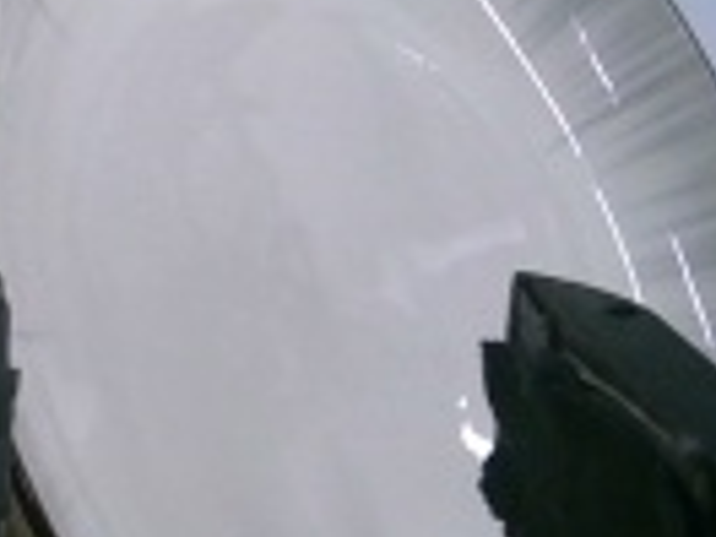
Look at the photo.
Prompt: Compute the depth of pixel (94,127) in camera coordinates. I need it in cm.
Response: Close to 16.6 centimeters.

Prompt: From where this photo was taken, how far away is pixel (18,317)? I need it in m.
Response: The depth is 0.148 meters.

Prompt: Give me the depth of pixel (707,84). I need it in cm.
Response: It's about 24.4 centimeters away.

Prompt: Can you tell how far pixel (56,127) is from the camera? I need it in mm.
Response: I'd estimate 160 millimeters.

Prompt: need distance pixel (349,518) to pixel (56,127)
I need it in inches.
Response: Straight line: 2.9 inches.

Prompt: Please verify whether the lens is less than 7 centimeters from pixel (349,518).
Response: nope

